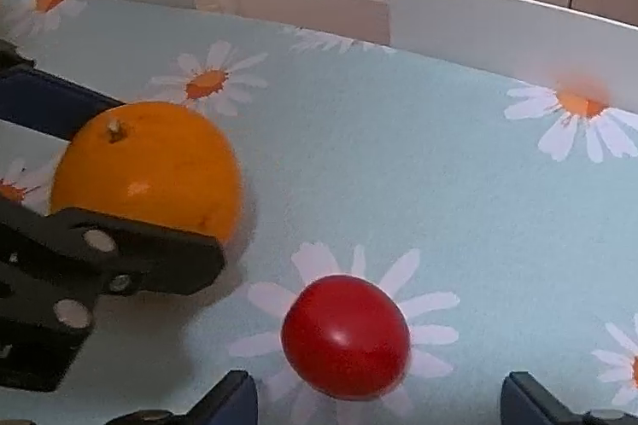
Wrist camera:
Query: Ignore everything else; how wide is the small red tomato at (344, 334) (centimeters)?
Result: I'd put it at 3.4cm.
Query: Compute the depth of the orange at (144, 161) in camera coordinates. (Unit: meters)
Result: Depth: 0.163m.
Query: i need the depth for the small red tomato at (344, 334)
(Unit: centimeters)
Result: About 15.6cm.
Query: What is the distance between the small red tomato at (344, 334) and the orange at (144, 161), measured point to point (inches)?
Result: About 2.8in.
